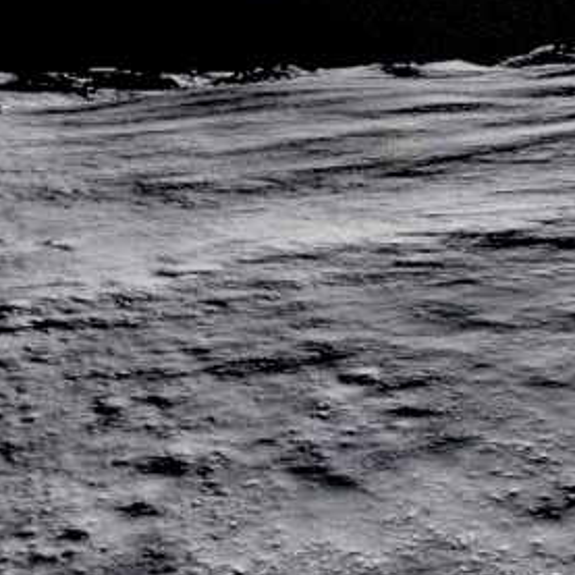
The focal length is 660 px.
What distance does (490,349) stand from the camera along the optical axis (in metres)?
12.2

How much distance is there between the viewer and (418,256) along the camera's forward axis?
64.1 feet

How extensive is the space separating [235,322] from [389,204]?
13983 millimetres

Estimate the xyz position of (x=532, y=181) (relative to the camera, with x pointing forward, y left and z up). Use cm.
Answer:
(2738, -1064, 459)

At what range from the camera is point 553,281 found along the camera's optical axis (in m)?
15.3

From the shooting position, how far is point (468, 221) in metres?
22.9

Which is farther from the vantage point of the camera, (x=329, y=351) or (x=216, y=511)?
(x=329, y=351)

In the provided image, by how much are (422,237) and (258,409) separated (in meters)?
12.1

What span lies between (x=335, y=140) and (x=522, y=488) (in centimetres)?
4488

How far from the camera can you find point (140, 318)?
17.4 meters

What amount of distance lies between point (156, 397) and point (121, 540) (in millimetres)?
4145

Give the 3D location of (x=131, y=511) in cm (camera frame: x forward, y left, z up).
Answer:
(922, 198, -294)

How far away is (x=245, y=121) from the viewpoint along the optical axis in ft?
251

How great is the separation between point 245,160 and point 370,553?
39.9 m

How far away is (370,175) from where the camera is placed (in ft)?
117

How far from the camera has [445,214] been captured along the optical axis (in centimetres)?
2454

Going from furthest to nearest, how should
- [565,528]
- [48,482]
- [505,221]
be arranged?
[505,221]
[48,482]
[565,528]

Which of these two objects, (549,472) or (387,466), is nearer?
(549,472)

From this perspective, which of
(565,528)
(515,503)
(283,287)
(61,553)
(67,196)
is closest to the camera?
(565,528)

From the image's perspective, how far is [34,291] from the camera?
21493 millimetres

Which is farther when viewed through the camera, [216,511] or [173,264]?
[173,264]

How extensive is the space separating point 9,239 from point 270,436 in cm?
2251

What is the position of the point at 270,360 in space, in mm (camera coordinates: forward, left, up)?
(13469, 252, -1431)
